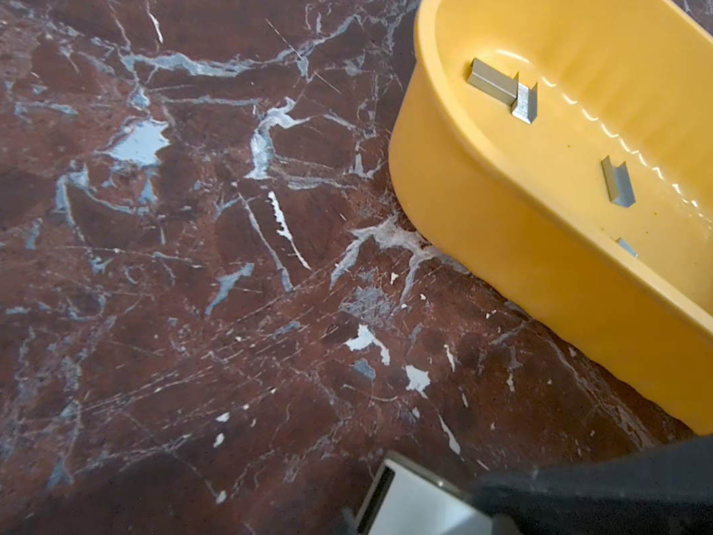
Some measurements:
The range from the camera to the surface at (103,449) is 13.2 cm.
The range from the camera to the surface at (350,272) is 17.4 cm.
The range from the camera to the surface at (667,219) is 23.6 cm.
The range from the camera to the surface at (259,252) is 16.7 cm.
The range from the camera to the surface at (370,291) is 17.3 cm.
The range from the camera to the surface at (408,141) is 16.3 cm.
